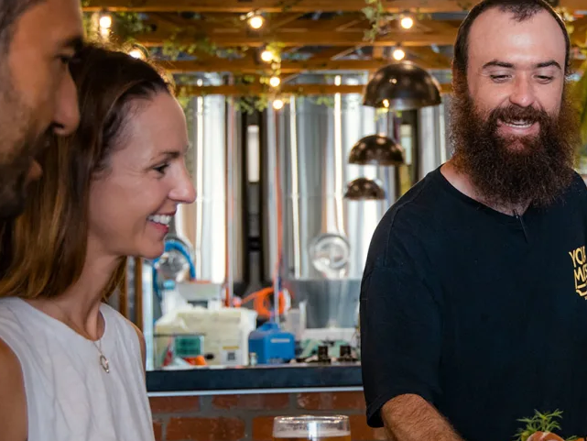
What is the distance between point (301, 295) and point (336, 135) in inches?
74.8

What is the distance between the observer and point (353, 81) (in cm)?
1341

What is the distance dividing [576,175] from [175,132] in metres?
1.01

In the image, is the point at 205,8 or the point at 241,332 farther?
the point at 205,8

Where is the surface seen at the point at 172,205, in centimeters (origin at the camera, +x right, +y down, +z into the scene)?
(-19, -2, 181)

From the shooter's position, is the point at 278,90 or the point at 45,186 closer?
the point at 45,186

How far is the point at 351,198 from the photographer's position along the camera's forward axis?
1059 centimetres

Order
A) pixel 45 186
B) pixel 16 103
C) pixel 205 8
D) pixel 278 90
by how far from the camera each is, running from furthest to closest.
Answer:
pixel 278 90, pixel 205 8, pixel 45 186, pixel 16 103

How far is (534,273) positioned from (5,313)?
1.08 m

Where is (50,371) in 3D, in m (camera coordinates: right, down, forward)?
(-0.33, 0.21, 1.56)

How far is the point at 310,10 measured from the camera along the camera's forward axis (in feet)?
27.6

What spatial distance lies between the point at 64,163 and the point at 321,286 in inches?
434

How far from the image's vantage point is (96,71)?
5.69 feet

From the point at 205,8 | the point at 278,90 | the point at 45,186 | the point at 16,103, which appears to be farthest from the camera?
the point at 278,90

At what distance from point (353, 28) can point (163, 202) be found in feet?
26.0

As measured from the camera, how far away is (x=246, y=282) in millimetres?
12989

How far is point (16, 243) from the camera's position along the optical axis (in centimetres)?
162

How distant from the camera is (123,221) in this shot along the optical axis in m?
1.72

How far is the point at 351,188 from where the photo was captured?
1047 centimetres

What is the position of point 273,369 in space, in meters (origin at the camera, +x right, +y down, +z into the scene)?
(-0.08, 0.59, 4.37)

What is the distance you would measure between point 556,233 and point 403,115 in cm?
1089

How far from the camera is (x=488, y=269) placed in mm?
2166
